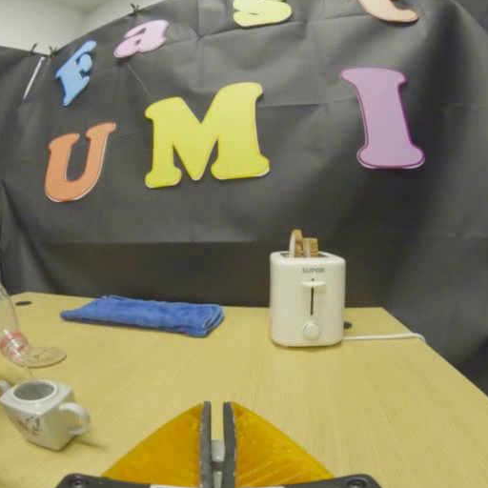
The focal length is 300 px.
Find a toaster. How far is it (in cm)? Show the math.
Position in the image: (307, 298)
Endpoints: (270, 298), (344, 298)
Span in pixels = 344 - 270 = 74 px
True span ≈ 12.3 cm
Depth = focal length · true span / span in pixels = 300 · 12.3 / 74 = 49.9 cm
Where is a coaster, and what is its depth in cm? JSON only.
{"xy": [43, 356], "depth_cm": 41.8}
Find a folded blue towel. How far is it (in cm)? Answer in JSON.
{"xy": [143, 313], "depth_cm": 63.8}
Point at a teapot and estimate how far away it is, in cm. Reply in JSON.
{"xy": [43, 408], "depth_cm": 19.7}
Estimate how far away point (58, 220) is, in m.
0.924
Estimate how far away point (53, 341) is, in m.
0.502
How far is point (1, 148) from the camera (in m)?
0.965
